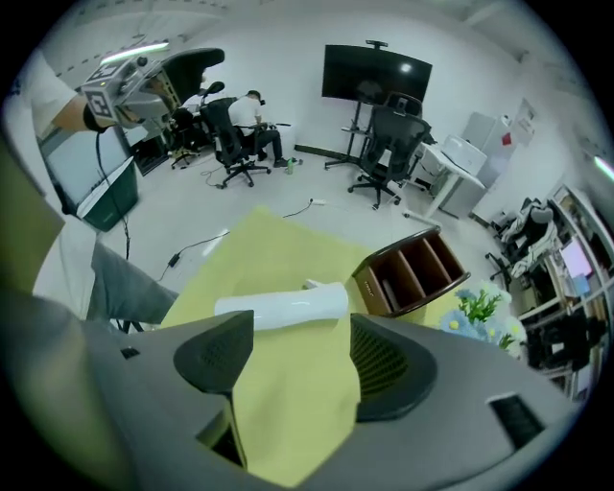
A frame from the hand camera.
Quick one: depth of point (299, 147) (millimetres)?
2349 millimetres

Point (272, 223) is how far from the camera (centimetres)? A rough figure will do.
36 centimetres

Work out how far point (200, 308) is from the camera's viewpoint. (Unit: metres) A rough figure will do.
0.22 metres

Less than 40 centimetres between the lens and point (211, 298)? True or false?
true

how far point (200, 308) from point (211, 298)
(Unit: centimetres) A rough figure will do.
3 centimetres

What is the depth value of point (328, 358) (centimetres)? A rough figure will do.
19 centimetres

